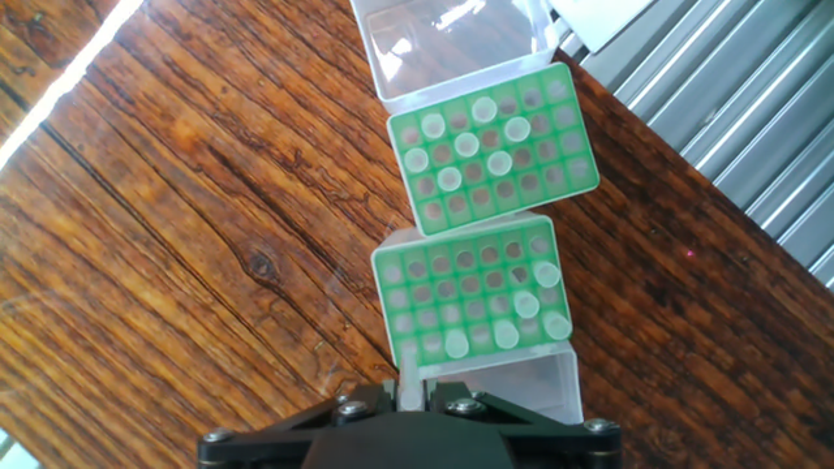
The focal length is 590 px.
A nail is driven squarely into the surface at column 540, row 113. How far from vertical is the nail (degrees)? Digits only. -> 3
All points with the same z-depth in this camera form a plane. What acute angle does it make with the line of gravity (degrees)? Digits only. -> 84
